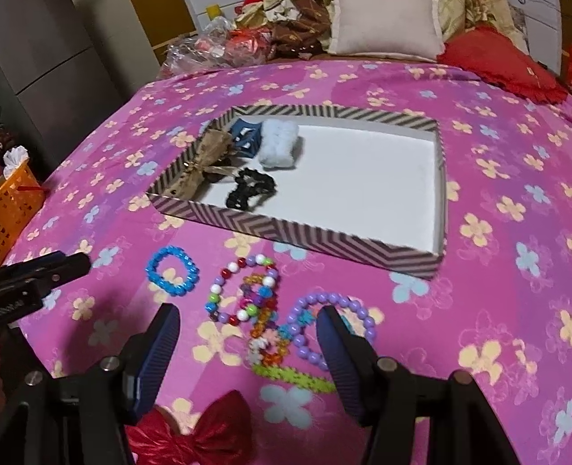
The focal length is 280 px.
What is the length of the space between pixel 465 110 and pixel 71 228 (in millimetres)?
733

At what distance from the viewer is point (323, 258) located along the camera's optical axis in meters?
0.248

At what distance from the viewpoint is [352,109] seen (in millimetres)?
355

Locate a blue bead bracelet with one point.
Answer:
(171, 269)

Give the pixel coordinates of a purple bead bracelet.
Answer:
[302,353]

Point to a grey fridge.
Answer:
(29, 62)

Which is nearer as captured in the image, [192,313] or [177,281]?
[192,313]

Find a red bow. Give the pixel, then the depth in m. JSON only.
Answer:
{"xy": [195, 439], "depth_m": 0.144}

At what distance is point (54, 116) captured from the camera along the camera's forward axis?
0.876 m

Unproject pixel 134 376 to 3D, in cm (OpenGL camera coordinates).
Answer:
(-4.3, -4.3, -6.4)

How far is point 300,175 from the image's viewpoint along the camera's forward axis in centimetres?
32.8

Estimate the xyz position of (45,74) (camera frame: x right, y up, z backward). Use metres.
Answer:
(-1.094, 0.782, -0.753)

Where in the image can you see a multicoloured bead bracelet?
(242,293)

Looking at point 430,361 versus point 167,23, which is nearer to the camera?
point 430,361

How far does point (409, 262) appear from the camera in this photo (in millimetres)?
206

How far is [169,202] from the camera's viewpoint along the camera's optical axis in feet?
0.974

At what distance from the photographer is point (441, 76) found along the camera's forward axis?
1.547 ft

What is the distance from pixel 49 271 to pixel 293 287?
0.645 feet

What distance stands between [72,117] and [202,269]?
53.66 inches

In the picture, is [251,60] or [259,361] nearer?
[259,361]

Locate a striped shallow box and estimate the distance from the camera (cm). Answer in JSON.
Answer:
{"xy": [303, 238], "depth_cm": 24.2}

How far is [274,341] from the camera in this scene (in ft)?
0.637

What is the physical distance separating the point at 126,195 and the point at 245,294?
295 millimetres
